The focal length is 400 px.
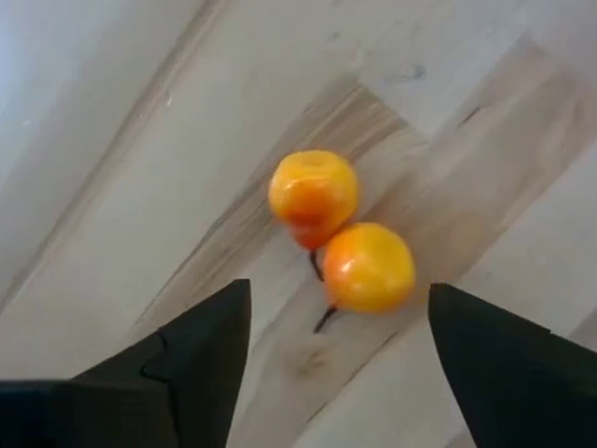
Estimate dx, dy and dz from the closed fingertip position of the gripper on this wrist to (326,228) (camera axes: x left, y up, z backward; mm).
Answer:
(3, 19, -23)

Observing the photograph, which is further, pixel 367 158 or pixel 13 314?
pixel 13 314

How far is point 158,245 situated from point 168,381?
4.63 inches

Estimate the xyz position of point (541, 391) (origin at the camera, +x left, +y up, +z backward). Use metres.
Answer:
(-0.039, -0.027, -0.063)

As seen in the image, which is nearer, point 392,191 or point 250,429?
point 392,191

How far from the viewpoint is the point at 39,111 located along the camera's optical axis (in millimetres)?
169

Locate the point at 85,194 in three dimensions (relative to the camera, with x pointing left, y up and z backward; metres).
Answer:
(0.090, 0.012, -0.171)

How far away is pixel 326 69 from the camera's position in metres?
0.148

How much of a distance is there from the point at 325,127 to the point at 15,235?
145 millimetres

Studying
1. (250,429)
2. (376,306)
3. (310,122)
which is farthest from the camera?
(250,429)

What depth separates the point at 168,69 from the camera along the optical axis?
158mm

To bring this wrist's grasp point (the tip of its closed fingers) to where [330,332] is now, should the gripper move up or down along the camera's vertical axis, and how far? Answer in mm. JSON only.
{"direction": "down", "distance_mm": 23}

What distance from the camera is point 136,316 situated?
17.5cm

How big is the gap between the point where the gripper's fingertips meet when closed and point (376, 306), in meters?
0.026

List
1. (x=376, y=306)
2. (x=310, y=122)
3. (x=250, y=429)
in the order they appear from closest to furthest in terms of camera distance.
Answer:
(x=376, y=306) → (x=310, y=122) → (x=250, y=429)

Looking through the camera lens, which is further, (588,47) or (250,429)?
(250,429)

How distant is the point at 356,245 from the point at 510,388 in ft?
0.218

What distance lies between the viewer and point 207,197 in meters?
0.162

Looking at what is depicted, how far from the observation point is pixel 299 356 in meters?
0.164

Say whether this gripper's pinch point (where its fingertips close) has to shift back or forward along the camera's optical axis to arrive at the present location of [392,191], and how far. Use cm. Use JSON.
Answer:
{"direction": "forward", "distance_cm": 4.0}

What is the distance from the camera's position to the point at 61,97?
0.548 feet

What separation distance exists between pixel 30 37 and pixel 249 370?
164mm

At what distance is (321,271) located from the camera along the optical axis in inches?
6.20

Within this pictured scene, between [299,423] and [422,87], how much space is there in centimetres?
14.2

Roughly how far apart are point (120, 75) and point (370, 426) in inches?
6.86

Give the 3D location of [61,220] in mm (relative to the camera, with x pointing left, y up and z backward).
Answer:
(102, 1, -175)

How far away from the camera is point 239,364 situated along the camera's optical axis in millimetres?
94
